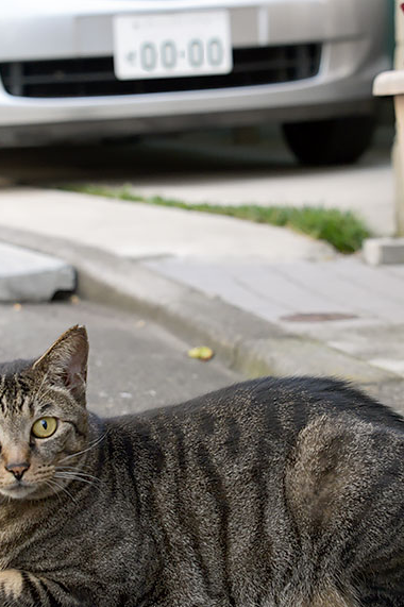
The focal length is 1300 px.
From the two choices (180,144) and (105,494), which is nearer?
(105,494)

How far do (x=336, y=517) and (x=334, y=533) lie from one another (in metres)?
0.03

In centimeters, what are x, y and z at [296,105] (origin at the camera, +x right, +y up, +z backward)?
(51, 108, -705)

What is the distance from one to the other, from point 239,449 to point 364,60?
485cm

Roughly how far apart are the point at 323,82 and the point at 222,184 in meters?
0.82

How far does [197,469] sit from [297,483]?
0.71ft

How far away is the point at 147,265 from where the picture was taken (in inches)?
209

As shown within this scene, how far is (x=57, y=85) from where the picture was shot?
269 inches

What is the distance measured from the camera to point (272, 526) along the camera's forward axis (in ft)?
8.56

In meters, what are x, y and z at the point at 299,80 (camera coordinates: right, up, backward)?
(0.53, 1.21, -7.05)

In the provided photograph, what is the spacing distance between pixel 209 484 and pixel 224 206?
3845 mm

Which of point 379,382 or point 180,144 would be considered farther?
point 180,144

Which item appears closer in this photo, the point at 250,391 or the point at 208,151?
the point at 250,391

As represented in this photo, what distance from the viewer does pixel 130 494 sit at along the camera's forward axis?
2665 mm

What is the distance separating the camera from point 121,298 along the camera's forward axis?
16.6ft

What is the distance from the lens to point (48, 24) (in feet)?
21.5

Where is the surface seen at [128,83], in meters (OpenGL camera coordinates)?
(-0.39, 1.17, -6.90)

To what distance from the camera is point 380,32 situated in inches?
285

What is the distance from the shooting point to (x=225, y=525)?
2645mm

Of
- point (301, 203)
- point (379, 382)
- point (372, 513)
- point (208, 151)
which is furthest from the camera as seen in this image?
point (208, 151)

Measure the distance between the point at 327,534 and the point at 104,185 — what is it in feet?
16.8

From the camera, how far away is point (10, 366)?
267cm

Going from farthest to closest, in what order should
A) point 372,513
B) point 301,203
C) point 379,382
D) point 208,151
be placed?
1. point 208,151
2. point 301,203
3. point 379,382
4. point 372,513
